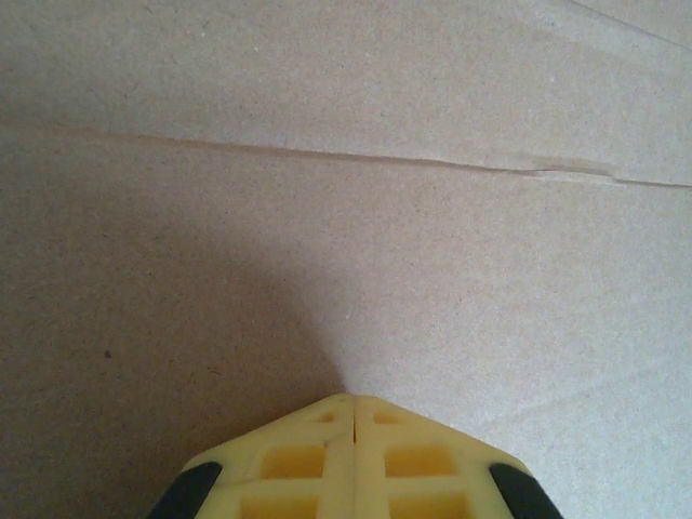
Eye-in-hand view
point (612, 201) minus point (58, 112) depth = 8.4 cm
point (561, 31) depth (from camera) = 13.5 cm
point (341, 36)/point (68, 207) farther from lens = point (341, 36)
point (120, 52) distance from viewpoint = 7.3 cm
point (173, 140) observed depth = 7.8 cm
